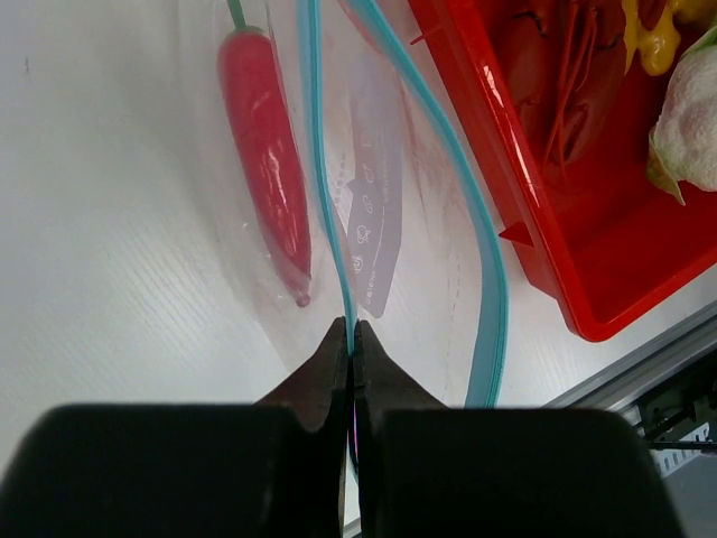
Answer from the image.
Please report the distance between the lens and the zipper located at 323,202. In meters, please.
About 0.286 meters from the camera.
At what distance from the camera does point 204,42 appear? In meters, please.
Close to 0.251 meters.
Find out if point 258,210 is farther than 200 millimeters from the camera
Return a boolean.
true
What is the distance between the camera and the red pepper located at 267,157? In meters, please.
I'd estimate 0.246 meters.
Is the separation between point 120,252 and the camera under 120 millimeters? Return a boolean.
false
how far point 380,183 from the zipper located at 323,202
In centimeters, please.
Approximately 4.1 centimeters.
